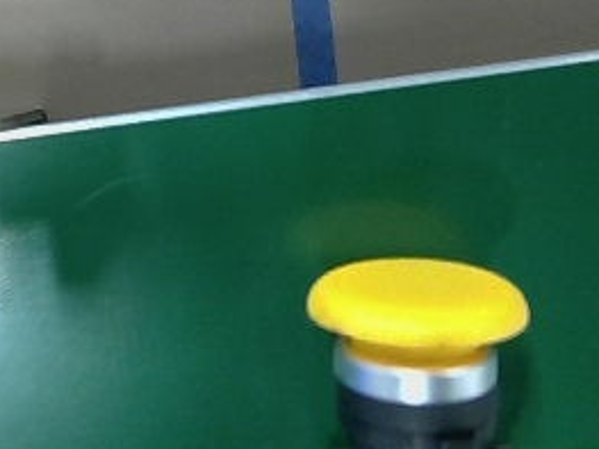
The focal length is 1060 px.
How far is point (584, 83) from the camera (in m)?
0.210
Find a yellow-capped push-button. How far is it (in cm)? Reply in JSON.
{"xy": [411, 311], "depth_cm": 19.6}
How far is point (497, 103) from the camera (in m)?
0.211
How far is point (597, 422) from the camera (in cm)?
21.4
